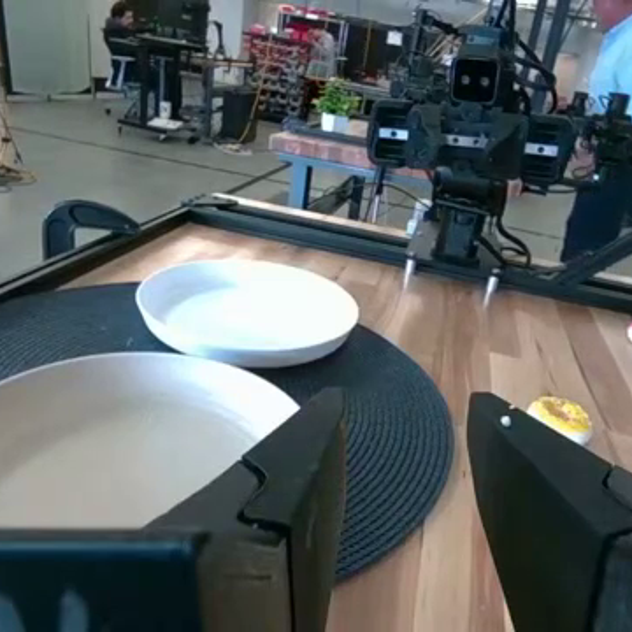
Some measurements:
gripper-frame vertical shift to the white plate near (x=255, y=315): down 12 centimeters
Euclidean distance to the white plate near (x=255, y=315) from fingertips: 44 centimeters
